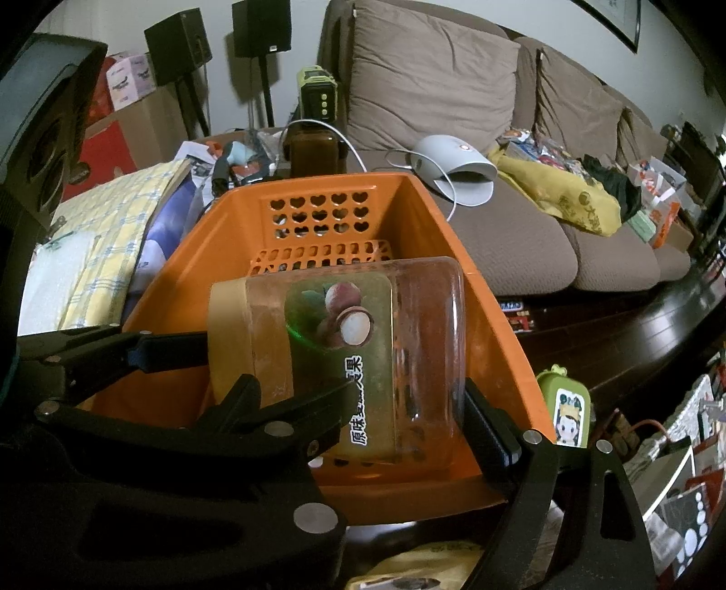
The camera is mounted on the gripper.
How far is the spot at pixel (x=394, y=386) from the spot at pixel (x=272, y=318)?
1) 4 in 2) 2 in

2)

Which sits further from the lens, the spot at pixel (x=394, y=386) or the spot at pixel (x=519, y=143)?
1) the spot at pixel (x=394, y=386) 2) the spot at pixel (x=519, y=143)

2)

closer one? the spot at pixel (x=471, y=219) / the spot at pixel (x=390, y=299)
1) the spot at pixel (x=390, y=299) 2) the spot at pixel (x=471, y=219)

1)

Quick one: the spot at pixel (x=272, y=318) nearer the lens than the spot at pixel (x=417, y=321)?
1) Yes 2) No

2)

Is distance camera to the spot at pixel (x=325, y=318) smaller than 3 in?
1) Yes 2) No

2)

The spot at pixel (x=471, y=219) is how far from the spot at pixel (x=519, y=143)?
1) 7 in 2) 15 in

2)

